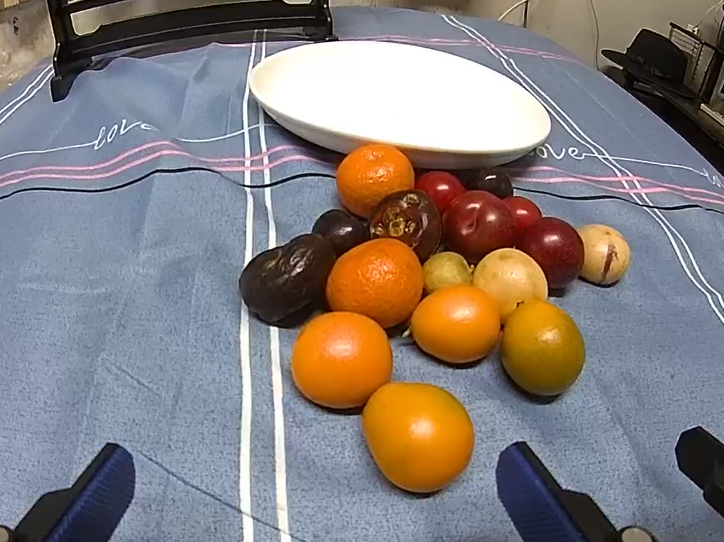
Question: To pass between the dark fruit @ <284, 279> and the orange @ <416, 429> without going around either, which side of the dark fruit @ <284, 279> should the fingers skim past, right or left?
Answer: Right

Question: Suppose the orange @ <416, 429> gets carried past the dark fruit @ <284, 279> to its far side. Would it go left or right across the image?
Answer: Left

